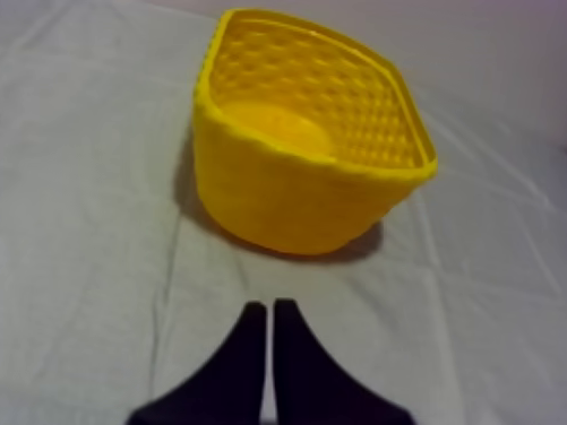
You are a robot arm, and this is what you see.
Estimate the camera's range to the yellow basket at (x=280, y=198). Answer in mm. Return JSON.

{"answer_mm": 268}

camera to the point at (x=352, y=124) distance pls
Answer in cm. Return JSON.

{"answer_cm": 41.8}

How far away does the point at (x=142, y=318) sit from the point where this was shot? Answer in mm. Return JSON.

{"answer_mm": 256}

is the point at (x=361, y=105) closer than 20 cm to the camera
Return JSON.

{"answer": false}

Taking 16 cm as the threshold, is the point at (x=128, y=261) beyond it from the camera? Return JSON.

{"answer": true}

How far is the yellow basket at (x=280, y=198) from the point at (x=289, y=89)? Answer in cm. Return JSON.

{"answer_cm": 19.5}

